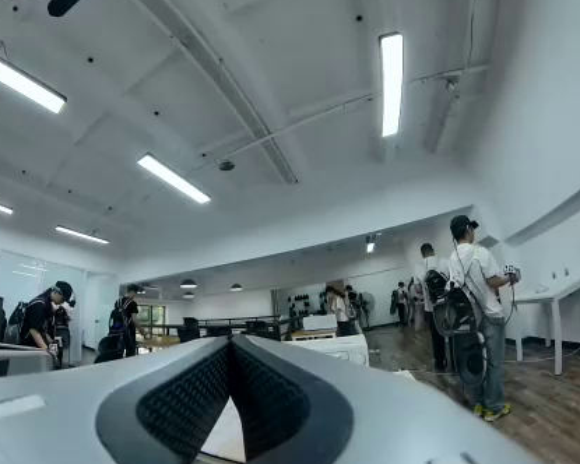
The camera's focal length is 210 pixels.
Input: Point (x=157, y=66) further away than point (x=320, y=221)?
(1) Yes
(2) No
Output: 2
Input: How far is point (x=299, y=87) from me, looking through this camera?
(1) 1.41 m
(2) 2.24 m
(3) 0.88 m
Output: 2
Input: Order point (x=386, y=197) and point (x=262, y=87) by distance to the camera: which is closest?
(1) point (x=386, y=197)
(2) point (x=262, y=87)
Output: 2
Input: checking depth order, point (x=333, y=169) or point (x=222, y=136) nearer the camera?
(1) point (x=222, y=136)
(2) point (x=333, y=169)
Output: 1
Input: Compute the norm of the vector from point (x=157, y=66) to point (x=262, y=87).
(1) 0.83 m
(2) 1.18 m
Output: 2
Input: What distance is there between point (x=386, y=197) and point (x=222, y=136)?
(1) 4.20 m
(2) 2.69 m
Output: 2
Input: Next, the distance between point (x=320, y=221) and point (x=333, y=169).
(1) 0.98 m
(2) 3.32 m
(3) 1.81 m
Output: 1
